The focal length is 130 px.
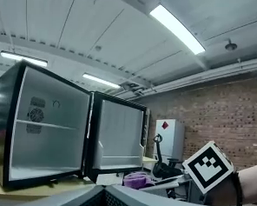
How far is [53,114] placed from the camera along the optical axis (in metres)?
0.630

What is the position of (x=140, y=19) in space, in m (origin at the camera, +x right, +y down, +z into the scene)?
(0.228, -1.384, 2.069)

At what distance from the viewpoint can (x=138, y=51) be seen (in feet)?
9.695

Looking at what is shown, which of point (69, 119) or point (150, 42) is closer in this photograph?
point (69, 119)

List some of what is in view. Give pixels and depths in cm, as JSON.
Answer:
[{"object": "ribbed white ceiling", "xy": [86, 16], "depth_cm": 198.4}]

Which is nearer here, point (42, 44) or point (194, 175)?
point (194, 175)

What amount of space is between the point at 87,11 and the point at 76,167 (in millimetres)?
2284

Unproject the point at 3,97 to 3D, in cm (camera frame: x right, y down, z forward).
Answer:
(-49.1, -4.0, 38.2)

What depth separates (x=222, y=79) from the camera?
287.5cm

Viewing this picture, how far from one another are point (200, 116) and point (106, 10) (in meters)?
2.979

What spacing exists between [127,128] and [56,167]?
477mm

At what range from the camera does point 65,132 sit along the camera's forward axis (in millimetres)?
628

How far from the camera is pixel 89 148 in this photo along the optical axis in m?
0.628

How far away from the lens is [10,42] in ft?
6.831

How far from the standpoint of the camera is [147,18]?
5.990ft

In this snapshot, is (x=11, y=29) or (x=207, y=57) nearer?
(x=11, y=29)

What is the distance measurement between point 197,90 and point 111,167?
333.3 cm

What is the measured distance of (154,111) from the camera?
426.0 centimetres
